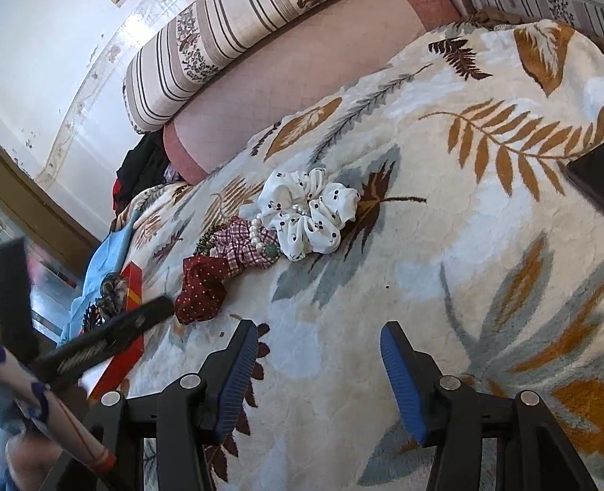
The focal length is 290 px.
So how far away from us is the tray at x=131, y=284 in this picture in centimeters? Answer: 42.5 centimetres
the depth at the red scrunchie at x=200, y=289 in centimeters? Answer: 24.7 centimetres
The point at x=436, y=310 — depth in centimeters? Answer: 13.8 centimetres
How far from the camera would you say the point at x=99, y=191 is in centimeters? Answer: 110.9 centimetres
What's the camera's distance to the point at x=390, y=197 in centimeters? Answer: 22.0 centimetres
Tell me which of the point at x=252, y=392 and the point at x=298, y=62 is more distant from the lens. Answer: The point at x=298, y=62
